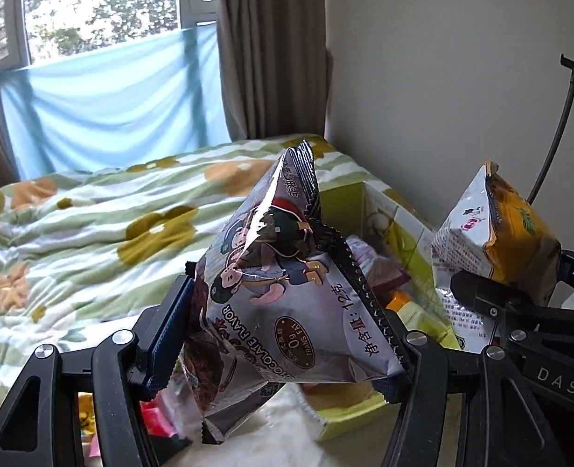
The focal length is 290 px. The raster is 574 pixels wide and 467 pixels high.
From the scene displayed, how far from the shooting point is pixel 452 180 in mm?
845

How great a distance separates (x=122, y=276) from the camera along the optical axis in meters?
0.724

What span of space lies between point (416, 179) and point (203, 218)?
0.793m

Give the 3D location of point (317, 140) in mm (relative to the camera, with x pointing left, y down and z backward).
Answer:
(-156, -462, -1380)

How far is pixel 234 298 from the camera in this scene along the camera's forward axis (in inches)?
3.36

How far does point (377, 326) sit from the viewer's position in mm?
78

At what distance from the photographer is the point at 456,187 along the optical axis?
839 millimetres

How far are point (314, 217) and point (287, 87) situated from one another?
58.62 inches

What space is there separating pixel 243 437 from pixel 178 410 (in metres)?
0.088

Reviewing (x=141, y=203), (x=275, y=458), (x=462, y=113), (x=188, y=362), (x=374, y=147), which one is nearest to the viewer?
(x=188, y=362)

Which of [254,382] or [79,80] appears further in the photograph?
[79,80]

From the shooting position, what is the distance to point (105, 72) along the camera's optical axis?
105.4 centimetres

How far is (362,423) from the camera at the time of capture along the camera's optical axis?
11.39 inches

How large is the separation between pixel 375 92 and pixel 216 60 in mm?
830

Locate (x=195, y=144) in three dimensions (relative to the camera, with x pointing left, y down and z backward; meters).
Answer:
(0.493, -0.482, -1.454)

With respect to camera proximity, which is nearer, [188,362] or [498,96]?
[188,362]

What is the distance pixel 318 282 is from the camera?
0.084m
